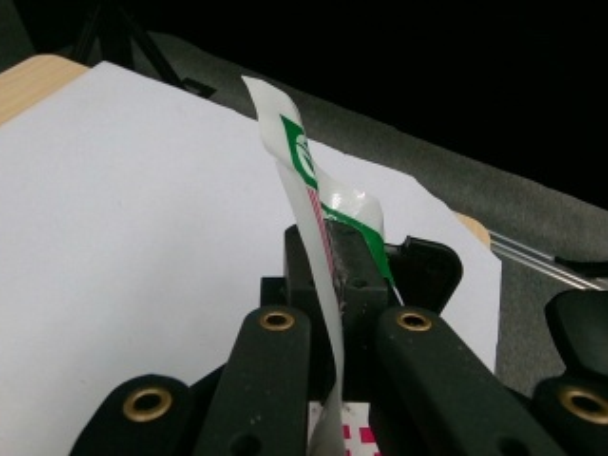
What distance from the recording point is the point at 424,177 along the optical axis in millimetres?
1544

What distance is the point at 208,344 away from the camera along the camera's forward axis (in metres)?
0.298

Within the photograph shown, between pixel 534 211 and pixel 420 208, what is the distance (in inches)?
52.22

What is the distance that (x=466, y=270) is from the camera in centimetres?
39.1

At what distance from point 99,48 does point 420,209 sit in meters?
1.563

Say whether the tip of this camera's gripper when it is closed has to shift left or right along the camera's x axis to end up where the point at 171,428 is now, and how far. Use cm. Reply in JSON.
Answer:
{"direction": "left", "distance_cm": 2.1}

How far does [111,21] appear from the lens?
1395mm

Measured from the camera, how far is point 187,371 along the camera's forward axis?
0.926 feet

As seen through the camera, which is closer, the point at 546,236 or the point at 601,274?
the point at 601,274

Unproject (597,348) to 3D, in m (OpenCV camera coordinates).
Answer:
(0.247, 0.102, 0.359)

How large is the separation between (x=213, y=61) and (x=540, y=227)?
4.756 feet

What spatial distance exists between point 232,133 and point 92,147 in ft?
0.476

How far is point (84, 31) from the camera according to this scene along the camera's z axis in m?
1.329

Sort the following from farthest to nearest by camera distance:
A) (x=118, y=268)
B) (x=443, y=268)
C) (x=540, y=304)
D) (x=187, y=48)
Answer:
(x=187, y=48) > (x=540, y=304) > (x=118, y=268) > (x=443, y=268)

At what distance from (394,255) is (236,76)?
1696 mm

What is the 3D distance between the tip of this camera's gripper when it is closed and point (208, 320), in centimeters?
22.1

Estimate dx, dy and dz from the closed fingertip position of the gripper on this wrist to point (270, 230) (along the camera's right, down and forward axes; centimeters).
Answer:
(-3.5, -0.4, 26.4)

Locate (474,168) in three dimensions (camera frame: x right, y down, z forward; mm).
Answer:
(664, -234, 1646)

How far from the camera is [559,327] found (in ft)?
1.223

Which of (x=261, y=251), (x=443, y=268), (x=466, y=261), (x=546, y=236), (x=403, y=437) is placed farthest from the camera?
(x=546, y=236)

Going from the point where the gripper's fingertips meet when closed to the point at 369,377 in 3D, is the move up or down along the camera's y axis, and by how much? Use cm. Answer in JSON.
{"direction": "down", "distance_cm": 2.3}

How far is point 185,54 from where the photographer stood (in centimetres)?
175.2

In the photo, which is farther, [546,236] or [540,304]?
[546,236]

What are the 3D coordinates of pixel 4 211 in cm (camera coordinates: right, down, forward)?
(-25.2, -1.4, 33.1)

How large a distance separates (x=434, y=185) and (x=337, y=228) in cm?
149.2

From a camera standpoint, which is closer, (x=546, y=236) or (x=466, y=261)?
(x=466, y=261)

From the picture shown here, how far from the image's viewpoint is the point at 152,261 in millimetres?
331
